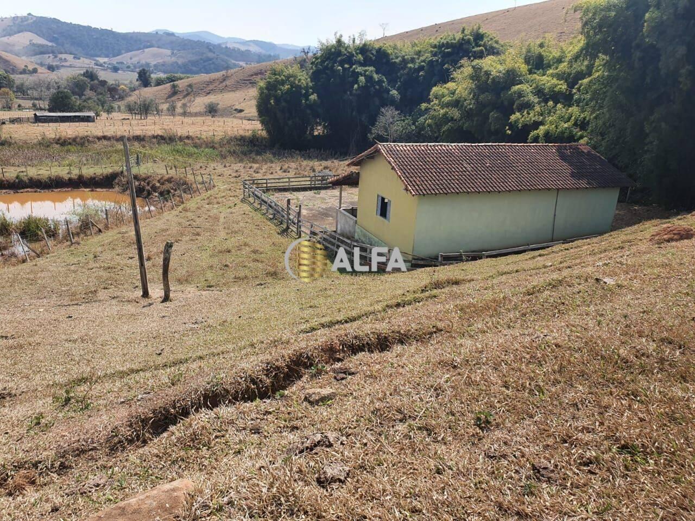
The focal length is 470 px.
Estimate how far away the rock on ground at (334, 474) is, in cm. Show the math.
Edge pixels: (315, 478), (349, 471)
Physical size ≈ 34.0 cm
Apparent size = sqrt((349 - 315)^2 + (478 - 471)^2) = 35 px
Depth = focal length * physical size / apparent size = 470 * 34.0 / 35 = 456.6 cm
